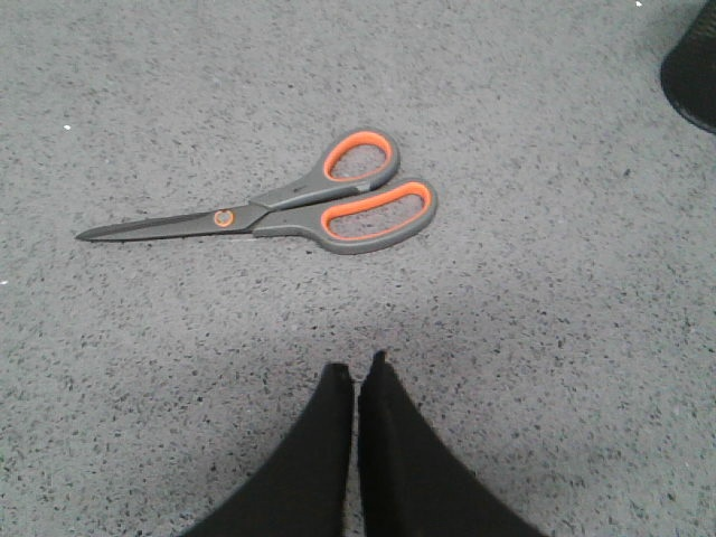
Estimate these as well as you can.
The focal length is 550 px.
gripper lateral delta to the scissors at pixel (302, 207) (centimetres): 2.9 to the left
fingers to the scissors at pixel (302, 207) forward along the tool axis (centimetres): 20.0
